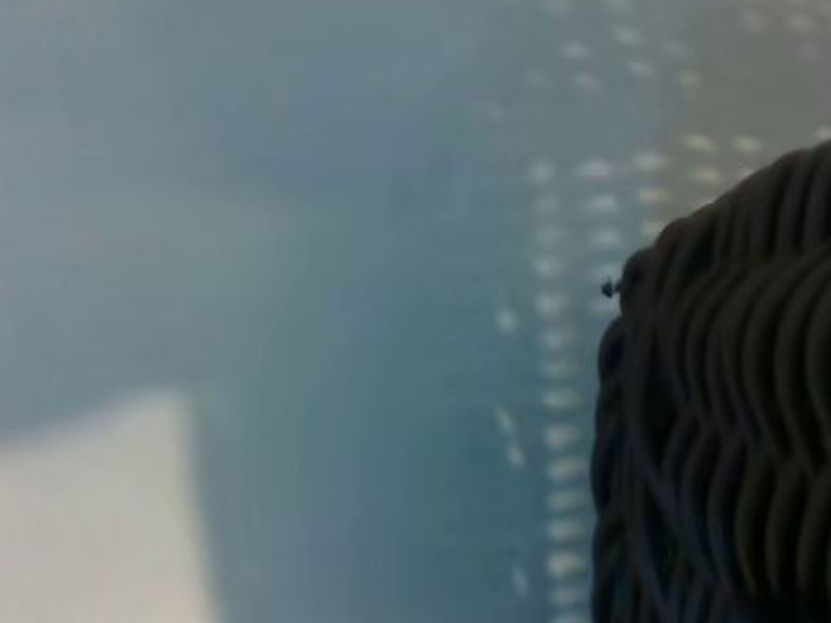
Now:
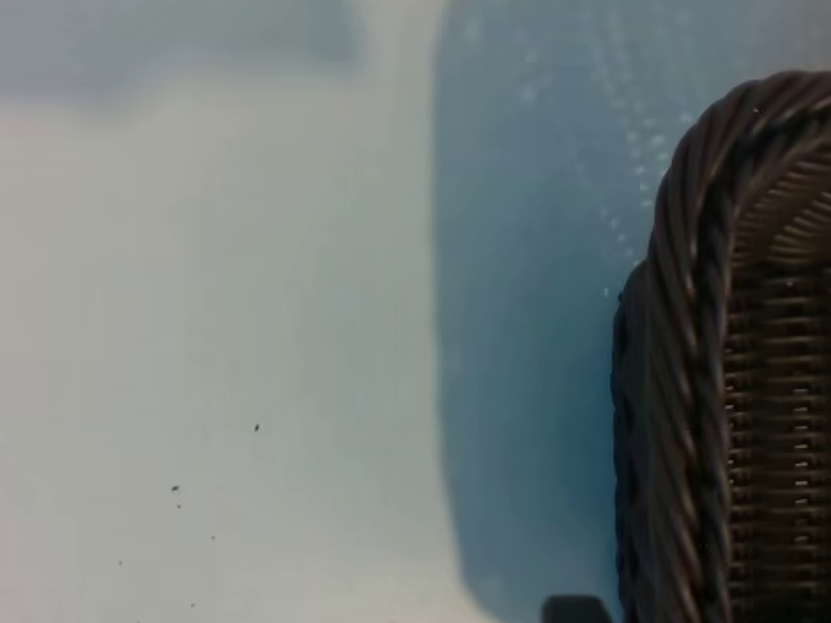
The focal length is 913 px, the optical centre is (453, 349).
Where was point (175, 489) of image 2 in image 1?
out of view
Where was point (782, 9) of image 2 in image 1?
out of view
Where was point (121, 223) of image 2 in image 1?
out of view
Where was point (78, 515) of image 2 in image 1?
out of view
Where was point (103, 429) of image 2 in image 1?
out of view
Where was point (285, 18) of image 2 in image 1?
out of view
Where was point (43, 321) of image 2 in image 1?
out of view
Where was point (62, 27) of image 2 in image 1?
out of view
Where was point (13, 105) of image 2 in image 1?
out of view
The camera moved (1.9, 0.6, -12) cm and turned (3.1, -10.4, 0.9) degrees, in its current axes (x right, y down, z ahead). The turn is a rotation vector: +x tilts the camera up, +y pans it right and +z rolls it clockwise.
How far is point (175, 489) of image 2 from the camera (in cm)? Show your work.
Same point in image 1: out of view, so can't triangulate
Estimated depth ≈ 22.4 cm
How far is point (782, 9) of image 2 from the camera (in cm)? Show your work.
Same point in image 1: out of view, so can't triangulate
Estimated depth ≈ 26.3 cm
